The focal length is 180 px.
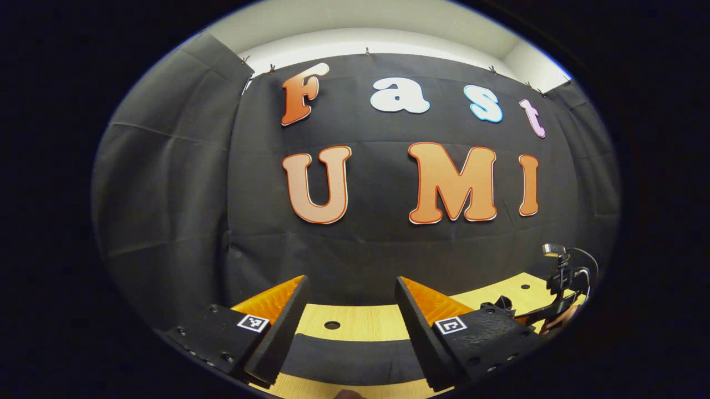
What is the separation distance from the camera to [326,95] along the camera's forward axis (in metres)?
0.602

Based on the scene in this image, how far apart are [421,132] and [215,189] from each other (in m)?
0.847

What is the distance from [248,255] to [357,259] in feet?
1.537

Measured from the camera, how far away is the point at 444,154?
55.5 centimetres

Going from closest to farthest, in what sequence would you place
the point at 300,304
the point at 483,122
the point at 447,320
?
1. the point at 447,320
2. the point at 300,304
3. the point at 483,122

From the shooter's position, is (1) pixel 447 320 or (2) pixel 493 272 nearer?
(1) pixel 447 320

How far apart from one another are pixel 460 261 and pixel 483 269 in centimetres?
15.8

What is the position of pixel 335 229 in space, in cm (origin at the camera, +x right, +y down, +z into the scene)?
(-7.1, 10.4, 63.7)

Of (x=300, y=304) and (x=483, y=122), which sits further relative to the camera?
(x=483, y=122)

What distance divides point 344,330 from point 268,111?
1078mm

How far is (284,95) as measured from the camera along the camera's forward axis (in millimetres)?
649

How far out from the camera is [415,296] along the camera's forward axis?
106mm

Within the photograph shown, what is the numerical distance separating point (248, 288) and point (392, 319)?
0.638 m

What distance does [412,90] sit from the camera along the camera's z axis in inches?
22.12

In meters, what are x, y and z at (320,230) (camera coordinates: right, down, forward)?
(-0.127, 0.112, 0.649)

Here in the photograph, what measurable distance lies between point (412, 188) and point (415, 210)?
89mm

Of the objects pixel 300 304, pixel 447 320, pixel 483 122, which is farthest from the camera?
pixel 483 122

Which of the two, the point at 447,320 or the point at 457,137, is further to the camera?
the point at 457,137

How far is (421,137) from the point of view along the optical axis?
0.567 m

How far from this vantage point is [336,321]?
54.1 centimetres

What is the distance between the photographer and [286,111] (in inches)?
25.32

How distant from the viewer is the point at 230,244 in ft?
2.019

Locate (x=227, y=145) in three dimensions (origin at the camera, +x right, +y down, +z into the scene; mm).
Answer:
(-578, -302, 613)
